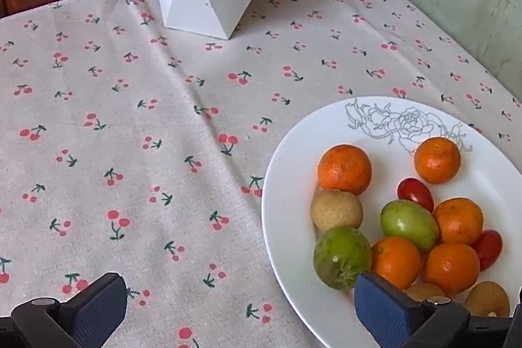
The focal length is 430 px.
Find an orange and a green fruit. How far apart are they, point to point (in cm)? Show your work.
Orange: pixel (345, 168), depth ≈ 23.8 cm
Green fruit: pixel (342, 254), depth ≈ 19.8 cm
Offset in the image plane ≈ 4.2 cm
Depth offset = 23.8 - 19.8 = 4.0 cm
Total distance = √(offset in the image plane² + depth offset²) = √(4.2² + 4.0²) = 5.8 cm
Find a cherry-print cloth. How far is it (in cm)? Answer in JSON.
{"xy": [20, 157], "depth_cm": 24.6}
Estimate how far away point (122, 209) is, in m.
0.236
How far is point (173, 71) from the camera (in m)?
0.307
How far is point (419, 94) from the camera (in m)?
0.336
